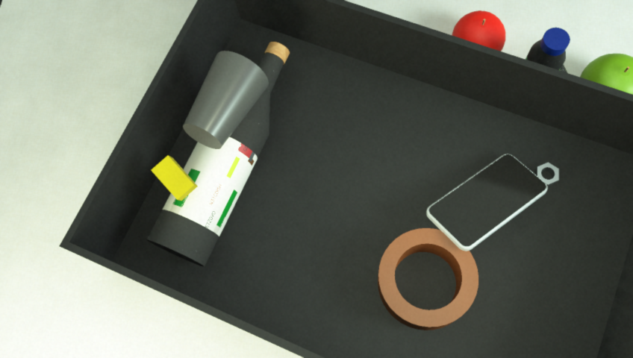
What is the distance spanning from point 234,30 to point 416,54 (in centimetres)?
27.0

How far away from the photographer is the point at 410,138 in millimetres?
796

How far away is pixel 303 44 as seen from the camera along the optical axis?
0.853 metres

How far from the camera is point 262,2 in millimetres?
804

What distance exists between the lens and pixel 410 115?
806 mm

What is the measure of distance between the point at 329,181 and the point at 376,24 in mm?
205

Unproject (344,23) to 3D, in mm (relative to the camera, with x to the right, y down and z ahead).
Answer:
(35, -197, 766)

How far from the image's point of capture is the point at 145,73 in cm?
86.0

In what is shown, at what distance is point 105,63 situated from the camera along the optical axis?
2.857 feet

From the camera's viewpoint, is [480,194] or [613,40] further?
[613,40]

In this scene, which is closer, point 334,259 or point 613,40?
point 334,259

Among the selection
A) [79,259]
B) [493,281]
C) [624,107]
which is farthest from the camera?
[79,259]

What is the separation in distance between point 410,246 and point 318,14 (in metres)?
0.316

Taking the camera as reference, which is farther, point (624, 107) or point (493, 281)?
point (493, 281)

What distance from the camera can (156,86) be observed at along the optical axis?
28.19 inches

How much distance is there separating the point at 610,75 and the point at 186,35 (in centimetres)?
51.4

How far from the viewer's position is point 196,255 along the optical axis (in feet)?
2.320

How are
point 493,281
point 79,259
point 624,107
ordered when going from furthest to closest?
point 79,259, point 493,281, point 624,107

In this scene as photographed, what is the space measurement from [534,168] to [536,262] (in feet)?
0.397

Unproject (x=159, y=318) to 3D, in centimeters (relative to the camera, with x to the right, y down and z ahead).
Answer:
(-19.4, 17.2, 74.9)

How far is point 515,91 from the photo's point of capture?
2.446 ft

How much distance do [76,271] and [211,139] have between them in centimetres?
26.4

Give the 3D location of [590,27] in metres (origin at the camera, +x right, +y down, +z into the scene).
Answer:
(0.375, -0.208, 0.831)
